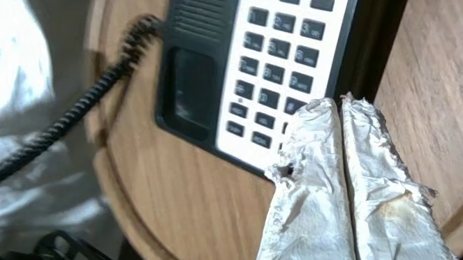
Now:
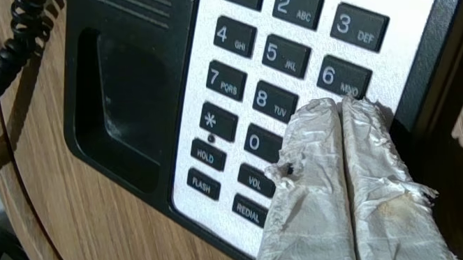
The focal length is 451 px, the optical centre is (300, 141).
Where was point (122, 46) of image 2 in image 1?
[191, 56]
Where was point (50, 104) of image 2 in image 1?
[137, 105]
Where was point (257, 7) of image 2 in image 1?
[264, 24]
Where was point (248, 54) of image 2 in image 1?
[260, 50]
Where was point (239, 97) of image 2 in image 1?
[255, 73]
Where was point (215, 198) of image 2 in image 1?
[241, 135]
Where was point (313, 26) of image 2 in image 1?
[291, 31]
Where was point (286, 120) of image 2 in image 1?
[279, 81]
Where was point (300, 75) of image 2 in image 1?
[285, 57]
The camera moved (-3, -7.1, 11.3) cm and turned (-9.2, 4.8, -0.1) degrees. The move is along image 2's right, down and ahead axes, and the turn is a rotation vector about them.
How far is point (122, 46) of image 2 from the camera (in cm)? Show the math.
In image 1: (191, 56)
Lens distortion: small
With the camera's turn undone = (191, 56) rotated by (9.2, -4.8, 0.1) degrees = (144, -26)
Parallax in y = -26 - 46 = -72 px
Pixels from centre = -26 - 141 = -167 px
Depth = (focal length * move down - pixels from centre * move ahead) / parallax = (451 * (-7.1) - (-167) * 11.3) / (-72) = (-3202.1 - (-1887.1)) / (-72) = -1315 / (-72) = 18.3 cm
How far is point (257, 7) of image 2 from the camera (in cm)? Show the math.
In image 1: (264, 24)
Lens distortion: small
With the camera's turn undone = (264, 24) rotated by (9.2, -4.8, 0.1) degrees = (223, -59)
Parallax in y = -59 - 7 = -66 px
Pixels from centre = -59 - 141 = -200 px
Depth = (focal length * move down - pixels from centre * move ahead) / parallax = (451 * (-7.1) - (-200) * 11.3) / (-66) = (-3202.1 - (-2260)) / (-66) = -942.1 / (-66) = 14.3 cm
